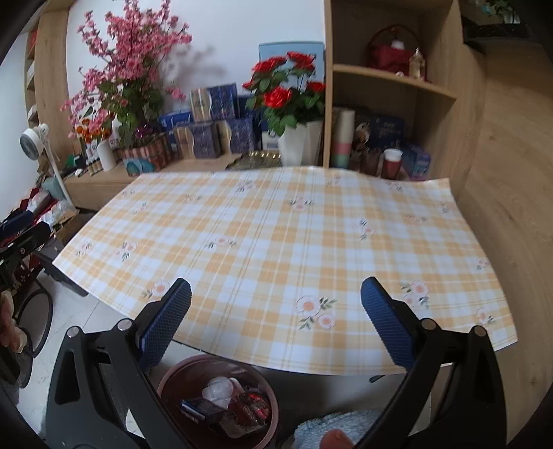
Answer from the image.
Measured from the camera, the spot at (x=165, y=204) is 57.1 cm away.
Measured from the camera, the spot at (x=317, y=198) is 56.0 cm away.
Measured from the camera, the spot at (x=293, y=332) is 28.3 cm away.
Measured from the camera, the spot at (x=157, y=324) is 7.2 cm away.
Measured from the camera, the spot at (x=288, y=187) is 61.4 cm away.
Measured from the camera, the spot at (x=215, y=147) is 89.6 cm away.
